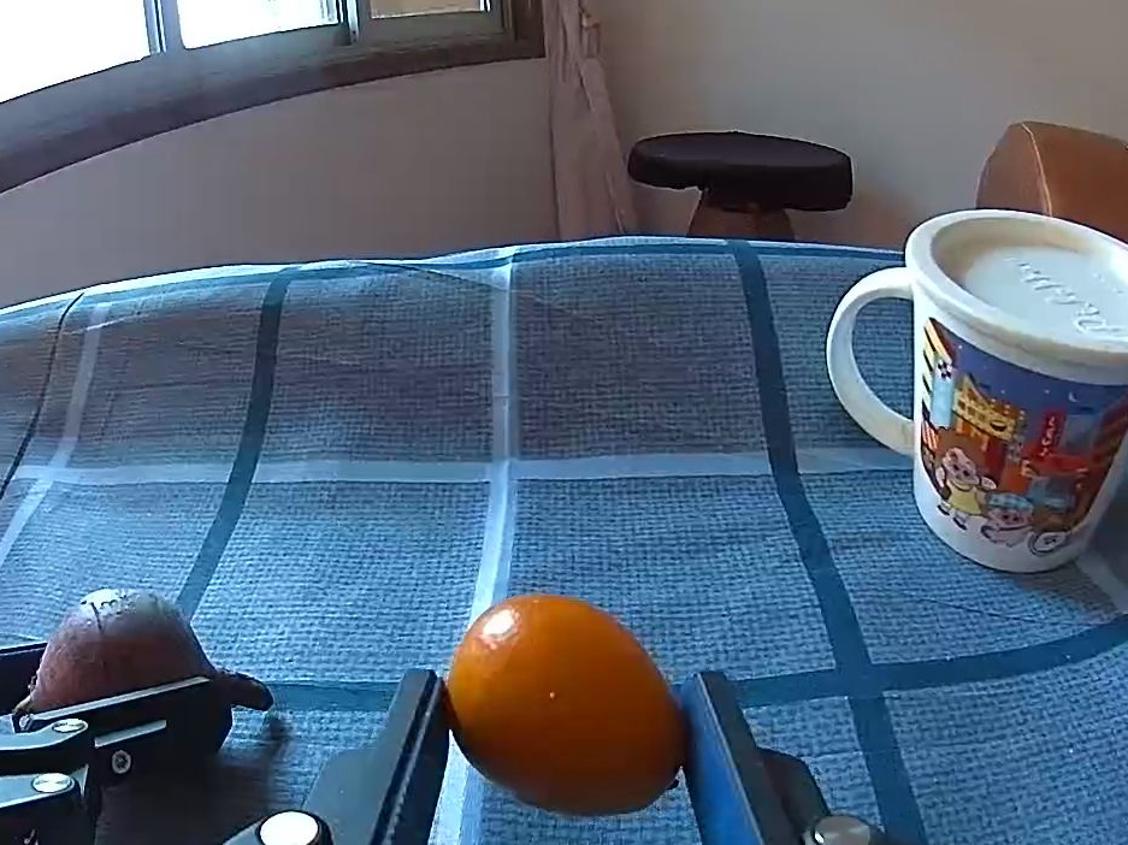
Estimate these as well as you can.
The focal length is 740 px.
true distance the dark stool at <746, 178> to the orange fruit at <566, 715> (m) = 1.861
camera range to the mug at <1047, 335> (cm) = 16.1
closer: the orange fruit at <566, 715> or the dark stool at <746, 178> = orange fruit
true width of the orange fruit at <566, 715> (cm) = 4.0
